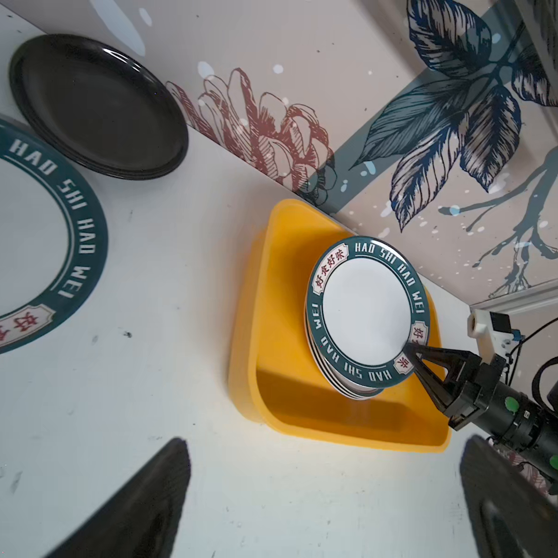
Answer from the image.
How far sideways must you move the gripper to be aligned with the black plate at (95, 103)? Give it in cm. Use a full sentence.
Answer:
The lateral move that lines the hand up with the black plate at (95, 103) is 22.9 cm left.
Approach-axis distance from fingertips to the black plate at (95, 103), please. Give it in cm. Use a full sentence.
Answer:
Projected onto the approach axis, the distance from the fingertips to the black plate at (95, 103) comes to 29.8 cm.
